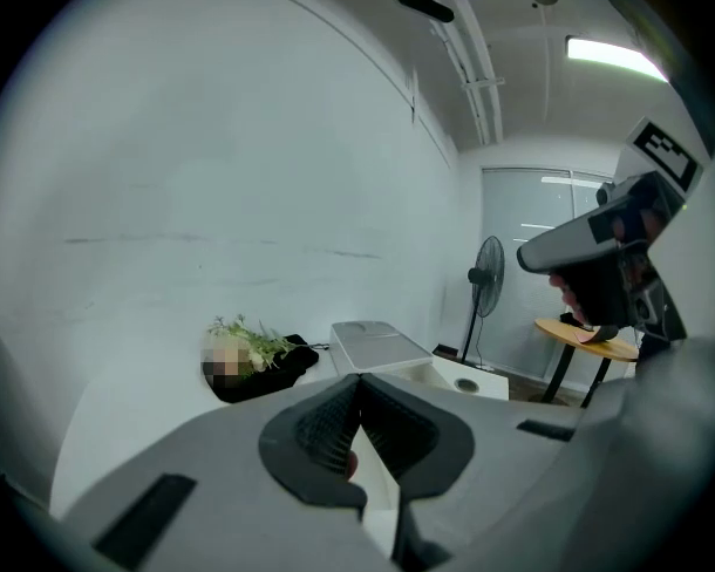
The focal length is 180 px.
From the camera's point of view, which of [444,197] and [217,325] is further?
[444,197]

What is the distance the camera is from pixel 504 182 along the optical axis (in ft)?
5.141

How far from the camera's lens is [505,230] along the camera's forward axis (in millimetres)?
1642

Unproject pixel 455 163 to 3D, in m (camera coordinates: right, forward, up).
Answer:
(1.204, 1.777, 1.510)

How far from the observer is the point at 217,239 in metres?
0.345

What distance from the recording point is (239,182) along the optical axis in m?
0.356

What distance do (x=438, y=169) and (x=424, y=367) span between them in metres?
1.675

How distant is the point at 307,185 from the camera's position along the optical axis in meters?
0.501

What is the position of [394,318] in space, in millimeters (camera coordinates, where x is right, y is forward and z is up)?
(224, 1053, -196)

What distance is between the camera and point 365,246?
750 millimetres

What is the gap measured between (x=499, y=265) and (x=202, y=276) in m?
2.083

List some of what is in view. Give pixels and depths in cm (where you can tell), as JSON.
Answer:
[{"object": "lid", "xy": [376, 342], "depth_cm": 44.7}, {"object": "round wooden table", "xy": [610, 348]}, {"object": "standing fan", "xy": [485, 267], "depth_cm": 155.4}]

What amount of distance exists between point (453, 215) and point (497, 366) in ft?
6.248

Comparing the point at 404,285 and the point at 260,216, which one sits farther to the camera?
the point at 404,285

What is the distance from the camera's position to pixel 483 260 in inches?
61.44

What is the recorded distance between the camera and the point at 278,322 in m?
0.497

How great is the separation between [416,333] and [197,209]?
151.6 centimetres

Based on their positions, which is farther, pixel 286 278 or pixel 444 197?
pixel 444 197
